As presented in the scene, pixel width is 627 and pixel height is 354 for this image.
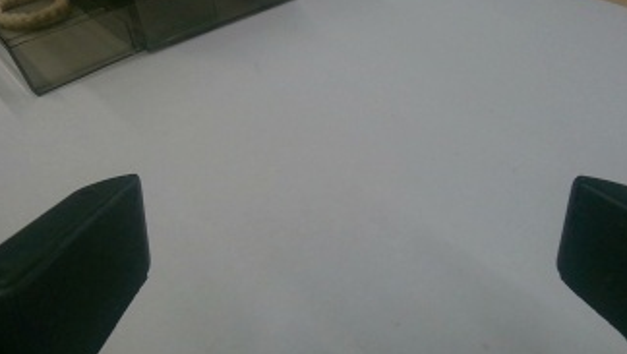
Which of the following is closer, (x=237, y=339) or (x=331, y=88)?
(x=237, y=339)

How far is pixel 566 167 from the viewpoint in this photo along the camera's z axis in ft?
0.69

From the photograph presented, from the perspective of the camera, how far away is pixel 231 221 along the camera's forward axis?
17.7 cm

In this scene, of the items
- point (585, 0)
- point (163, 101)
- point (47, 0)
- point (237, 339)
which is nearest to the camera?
point (237, 339)

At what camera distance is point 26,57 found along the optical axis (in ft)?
0.73

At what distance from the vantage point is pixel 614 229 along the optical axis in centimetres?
7.5

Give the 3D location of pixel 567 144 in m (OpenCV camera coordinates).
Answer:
(0.135, -0.018, 0.224)

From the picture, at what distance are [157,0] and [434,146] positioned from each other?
18.8 cm

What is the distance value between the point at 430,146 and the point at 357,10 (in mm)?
161

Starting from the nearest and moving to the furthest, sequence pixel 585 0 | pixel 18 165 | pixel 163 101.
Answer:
pixel 18 165 < pixel 163 101 < pixel 585 0

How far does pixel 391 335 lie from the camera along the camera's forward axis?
147 mm

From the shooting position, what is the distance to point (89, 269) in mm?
67

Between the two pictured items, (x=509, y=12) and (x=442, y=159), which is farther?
(x=509, y=12)

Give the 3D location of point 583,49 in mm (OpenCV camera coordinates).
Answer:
(189, -90, 293)

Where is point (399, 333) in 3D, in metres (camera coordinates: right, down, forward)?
(0.030, 0.054, 0.147)

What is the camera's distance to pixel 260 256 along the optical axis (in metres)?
0.17

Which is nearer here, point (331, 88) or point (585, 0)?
point (331, 88)

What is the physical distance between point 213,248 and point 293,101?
105 mm

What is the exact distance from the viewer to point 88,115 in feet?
0.73

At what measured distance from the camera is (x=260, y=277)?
16.0 cm

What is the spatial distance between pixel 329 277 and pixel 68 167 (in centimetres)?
13.4

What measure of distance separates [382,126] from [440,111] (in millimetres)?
38

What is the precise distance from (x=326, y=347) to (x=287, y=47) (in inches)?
7.97
